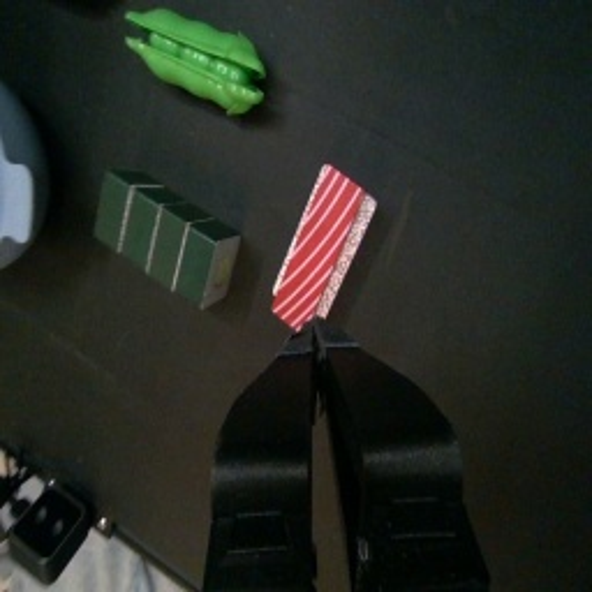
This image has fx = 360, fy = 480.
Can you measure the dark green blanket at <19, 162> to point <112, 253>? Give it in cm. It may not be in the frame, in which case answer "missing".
missing
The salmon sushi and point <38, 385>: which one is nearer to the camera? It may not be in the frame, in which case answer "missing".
The salmon sushi
